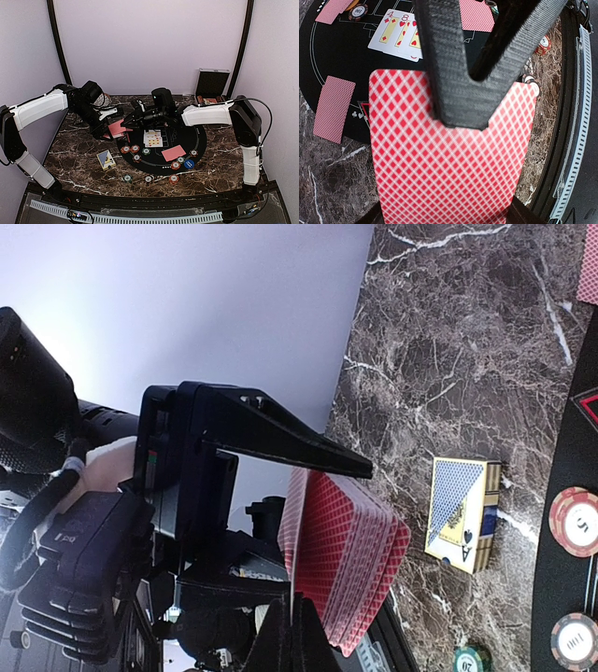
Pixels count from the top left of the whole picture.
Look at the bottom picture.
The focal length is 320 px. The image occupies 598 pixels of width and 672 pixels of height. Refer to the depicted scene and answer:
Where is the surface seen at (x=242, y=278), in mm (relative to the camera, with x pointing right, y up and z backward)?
(-76, 270, -453)

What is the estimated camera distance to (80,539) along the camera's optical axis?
66mm

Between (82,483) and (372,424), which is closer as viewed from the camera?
(82,483)

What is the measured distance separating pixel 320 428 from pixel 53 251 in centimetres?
59.9

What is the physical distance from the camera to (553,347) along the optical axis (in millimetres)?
162

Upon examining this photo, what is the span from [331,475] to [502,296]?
219mm

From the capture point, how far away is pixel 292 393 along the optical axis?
0.58 m

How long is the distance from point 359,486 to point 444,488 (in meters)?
0.17

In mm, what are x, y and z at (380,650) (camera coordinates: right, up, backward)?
(118, -264, -350)

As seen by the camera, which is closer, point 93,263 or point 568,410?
point 568,410

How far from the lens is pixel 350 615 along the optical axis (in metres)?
0.11

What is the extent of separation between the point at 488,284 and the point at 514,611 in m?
0.27

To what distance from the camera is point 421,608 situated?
291 mm

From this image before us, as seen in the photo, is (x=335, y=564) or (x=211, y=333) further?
(x=211, y=333)

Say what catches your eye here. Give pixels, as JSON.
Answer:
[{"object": "outermost card", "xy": [292, 560]}]

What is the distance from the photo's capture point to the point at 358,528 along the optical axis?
3.99 inches

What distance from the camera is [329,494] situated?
12.5 centimetres

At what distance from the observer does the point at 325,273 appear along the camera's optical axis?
47.2cm
